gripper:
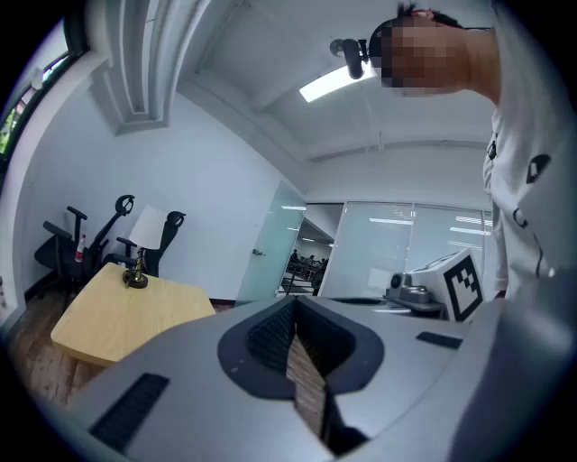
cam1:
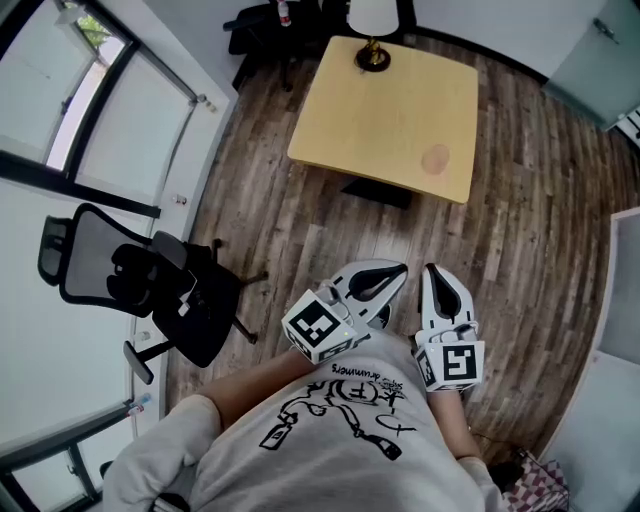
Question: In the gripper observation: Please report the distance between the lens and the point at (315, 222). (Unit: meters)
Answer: The camera is 3.43 m from the point at (315, 222).

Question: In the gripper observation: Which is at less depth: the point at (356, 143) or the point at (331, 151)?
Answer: Going with the point at (356, 143).

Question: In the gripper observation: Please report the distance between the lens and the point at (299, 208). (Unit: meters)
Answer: Its depth is about 2.80 m.

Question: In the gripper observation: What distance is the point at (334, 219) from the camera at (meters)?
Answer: The depth is 3.69 m.

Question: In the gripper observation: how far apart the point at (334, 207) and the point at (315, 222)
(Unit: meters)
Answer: Estimated: 0.61 m.

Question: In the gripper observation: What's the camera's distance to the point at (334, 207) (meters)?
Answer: 3.04 m, roughly.

